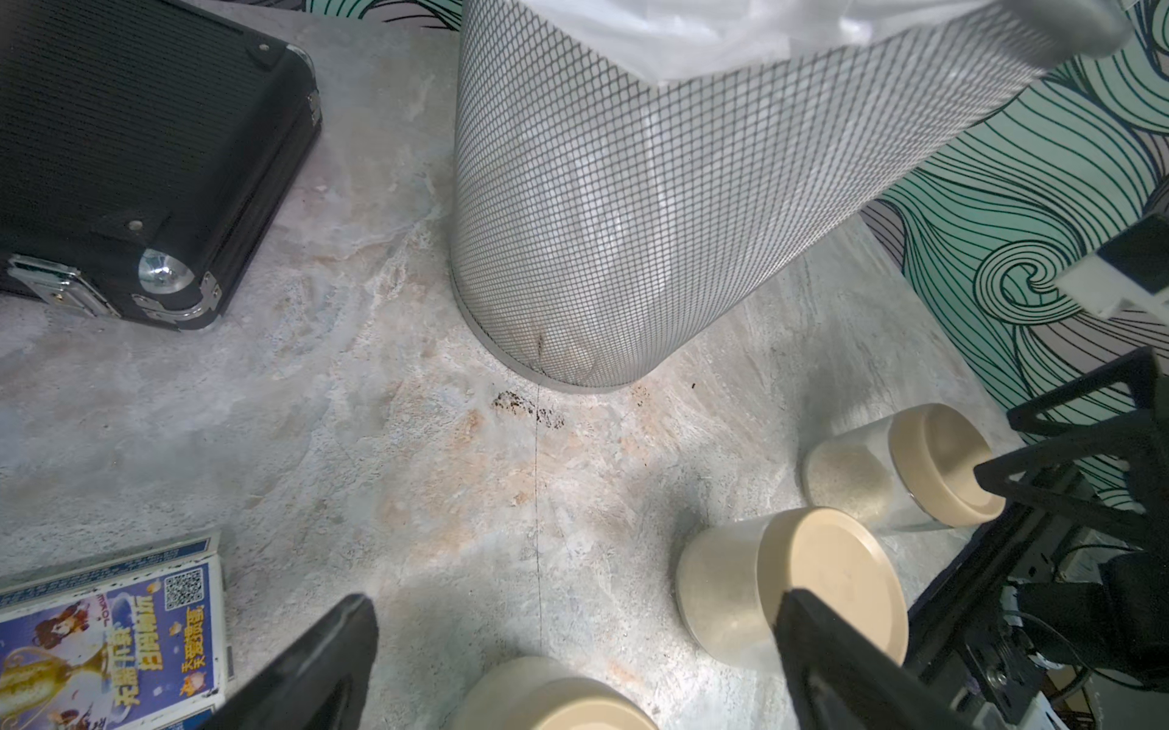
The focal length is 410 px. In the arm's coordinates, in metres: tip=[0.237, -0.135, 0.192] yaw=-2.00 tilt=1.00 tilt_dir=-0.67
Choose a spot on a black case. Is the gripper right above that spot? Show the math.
Black case: at (160, 107)
Spot straight below the gripper: (472, 604)
Gap right in the image ≈ -0.218 m
Gap up in the image ≈ 0.244 m
Image right, in the arm's axes = (cos(yaw), sin(yaw)) = (cos(-2.00), sin(-2.00)) = (-0.416, -0.909)
Image up, in the arm's axes = (-sin(yaw), cos(yaw)) = (0.909, -0.416)
Move = gap right · image right + gap up · image up = -0.218 · (-0.416, -0.909) + 0.244 · (0.909, -0.416) = (0.312, 0.097) m
Target = tip + move = (0.237, -0.135) + (0.312, 0.097) = (0.549, -0.038) m
Distance to move = √(0.312² + 0.097²) = 0.327 m
Lined up (within 0.02 m)? 0.327 ≥ 0.02, so no
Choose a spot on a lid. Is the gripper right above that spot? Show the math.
Lid: at (939, 447)
Spot straight below the gripper: (472, 604)
Gap right in the image ≈ 0.310 m
Gap up in the image ≈ 0.094 m
Image right, in the arm's axes = (cos(yaw), sin(yaw)) = (cos(-2.00), sin(-2.00)) = (-0.416, -0.909)
Image up, in the arm's axes = (-sin(yaw), cos(yaw)) = (0.909, -0.416)
Move = gap right · image right + gap up · image up = 0.310 · (-0.416, -0.909) + 0.094 · (0.909, -0.416) = (-0.044, -0.321) m
Target = tip + move = (0.237, -0.135) + (-0.044, -0.321) = (0.193, -0.456) m
Distance to move = √((-0.044)² + (-0.321)²) = 0.324 m
Lined up (within 0.02 m)? 0.324 ≥ 0.02, so no
